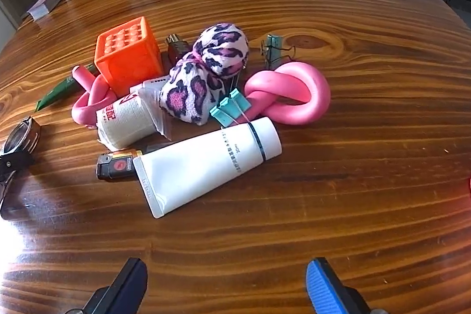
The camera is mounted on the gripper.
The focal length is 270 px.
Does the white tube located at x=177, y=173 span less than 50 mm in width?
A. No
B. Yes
B
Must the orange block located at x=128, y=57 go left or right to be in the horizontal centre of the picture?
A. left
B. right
B
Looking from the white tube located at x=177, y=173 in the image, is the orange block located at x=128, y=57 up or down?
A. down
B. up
B
